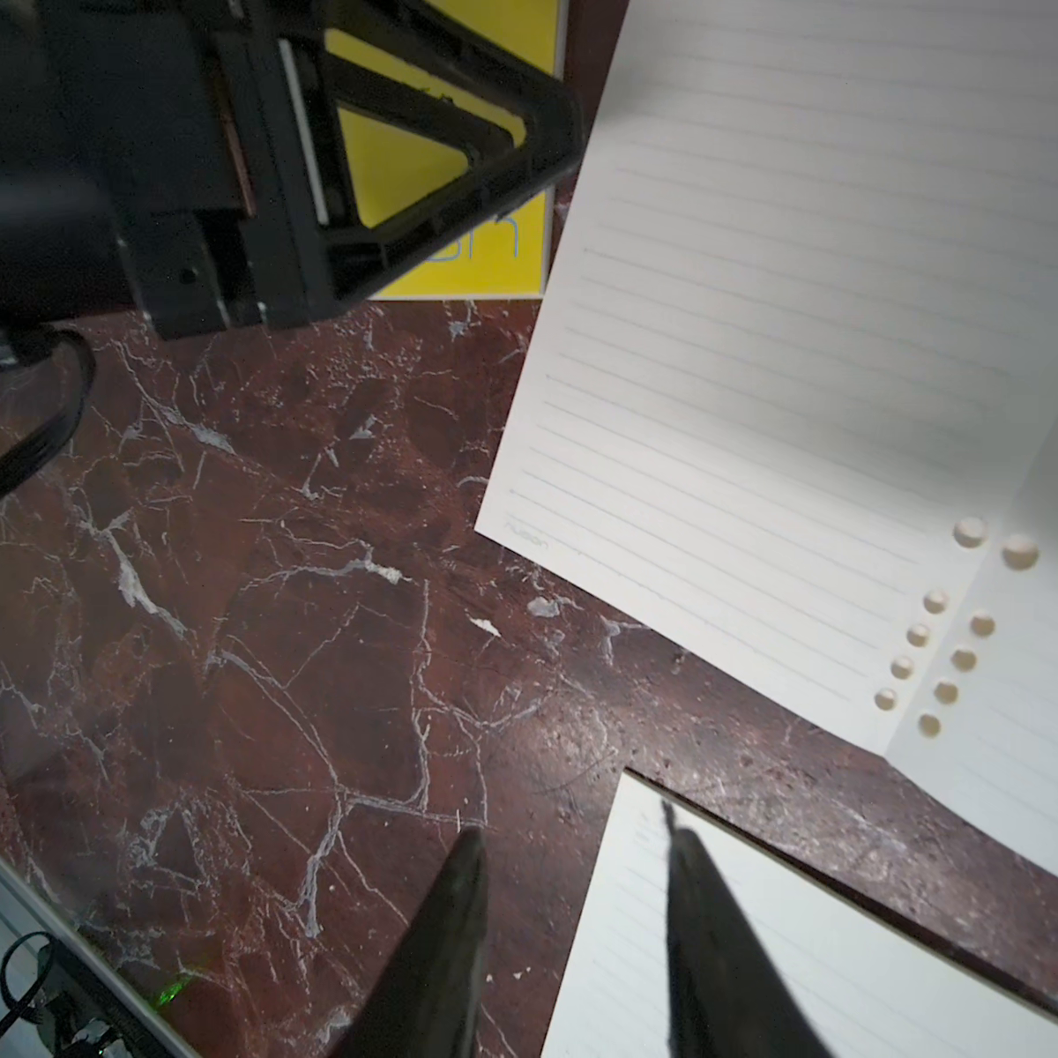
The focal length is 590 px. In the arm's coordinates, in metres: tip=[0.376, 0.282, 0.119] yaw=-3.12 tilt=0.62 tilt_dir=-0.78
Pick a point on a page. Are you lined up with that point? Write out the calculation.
Page: at (872, 192)
Where the gripper would land if it went straight down: (722, 683)
Gap right in the image: about 0.040 m
Gap up in the image: about 0.130 m
Image right, in the arm's axes = (cos(yaw), sin(yaw)) = (cos(-3.12), sin(-3.12)) = (-1.000, -0.022)
Image up, in the arm's axes = (-sin(yaw), cos(yaw)) = (0.022, -1.000)
Move = gap right * image right + gap up * image up = 0.040 * (-1.000, -0.022) + 0.130 * (0.022, -1.000) = (-0.037, -0.131) m
Target = tip + move = (0.376, 0.282) + (-0.037, -0.131) = (0.339, 0.151) m
Distance to move = sqrt((-0.037)^2 + (-0.131)^2) = 0.136 m
Lined up (within 0.02 m)? 0.136 >= 0.02, so no
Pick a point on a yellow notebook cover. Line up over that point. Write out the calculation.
Yellow notebook cover: at (495, 262)
Where the gripper would land if it went straight down: (722, 683)
Gap right in the image: about -0.077 m
Gap up in the image: about 0.131 m
Image right, in the arm's axes = (cos(yaw), sin(yaw)) = (cos(-3.12), sin(-3.12)) = (-1.000, -0.022)
Image up, in the arm's axes = (-sin(yaw), cos(yaw)) = (0.022, -1.000)
Move = gap right * image right + gap up * image up = -0.077 * (-1.000, -0.022) + 0.131 * (0.022, -1.000) = (0.080, -0.129) m
Target = tip + move = (0.376, 0.282) + (0.080, -0.129) = (0.456, 0.153) m
Distance to move = sqrt(0.080^2 + (-0.129)^2) = 0.152 m
Lined up before moving (within 0.02 m)? 0.152 >= 0.02, so no
